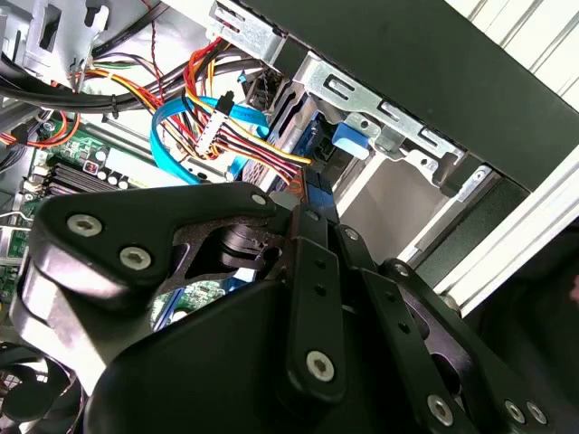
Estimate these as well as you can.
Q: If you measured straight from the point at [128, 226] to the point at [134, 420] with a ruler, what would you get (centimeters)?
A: 3.9 centimeters.
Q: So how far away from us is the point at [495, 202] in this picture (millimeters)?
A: 164 millimeters.
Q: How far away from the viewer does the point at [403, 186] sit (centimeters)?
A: 24.1 centimeters.
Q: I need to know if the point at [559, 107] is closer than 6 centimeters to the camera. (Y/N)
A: N.
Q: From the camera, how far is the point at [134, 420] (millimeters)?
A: 51 millimeters.
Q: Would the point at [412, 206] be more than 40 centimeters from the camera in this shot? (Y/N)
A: N.
